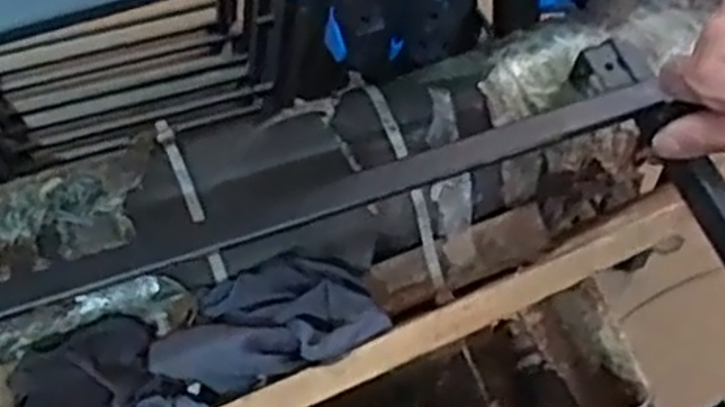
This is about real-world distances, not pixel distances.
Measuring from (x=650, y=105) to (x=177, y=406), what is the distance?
1.132 ft

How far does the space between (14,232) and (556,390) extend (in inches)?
18.02

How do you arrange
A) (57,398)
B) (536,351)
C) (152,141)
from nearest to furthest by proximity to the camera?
1. (57,398)
2. (152,141)
3. (536,351)

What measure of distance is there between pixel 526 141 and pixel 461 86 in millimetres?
71

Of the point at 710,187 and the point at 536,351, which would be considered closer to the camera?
the point at 710,187

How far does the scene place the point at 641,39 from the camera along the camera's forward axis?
66.5 centimetres

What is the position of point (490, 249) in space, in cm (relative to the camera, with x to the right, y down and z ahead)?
(8.6, 3.1, 63.4)

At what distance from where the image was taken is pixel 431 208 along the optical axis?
0.61m

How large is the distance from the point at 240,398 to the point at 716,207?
0.31 meters

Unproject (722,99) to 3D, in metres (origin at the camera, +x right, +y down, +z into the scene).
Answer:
(0.195, -0.057, 0.517)

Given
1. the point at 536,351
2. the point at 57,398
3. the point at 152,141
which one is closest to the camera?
the point at 57,398

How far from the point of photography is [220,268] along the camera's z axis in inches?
22.77

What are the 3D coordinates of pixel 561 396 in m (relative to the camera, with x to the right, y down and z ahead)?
(0.162, 0.159, 0.780)

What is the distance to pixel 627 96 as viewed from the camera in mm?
589

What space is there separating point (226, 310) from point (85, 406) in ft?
0.34

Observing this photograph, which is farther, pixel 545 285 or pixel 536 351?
pixel 536 351

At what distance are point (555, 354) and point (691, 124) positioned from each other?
301 mm

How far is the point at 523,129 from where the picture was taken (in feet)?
1.87

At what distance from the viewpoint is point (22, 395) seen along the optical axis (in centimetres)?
55.0

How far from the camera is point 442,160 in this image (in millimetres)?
563

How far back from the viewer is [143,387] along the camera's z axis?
0.55 m

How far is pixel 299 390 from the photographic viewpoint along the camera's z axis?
1.798ft

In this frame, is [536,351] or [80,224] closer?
[80,224]
